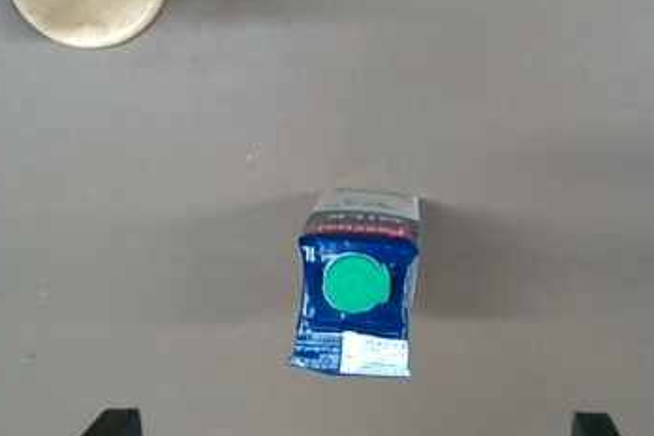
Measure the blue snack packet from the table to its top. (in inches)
7.9 inches

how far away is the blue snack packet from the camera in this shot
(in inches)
16.0 inches

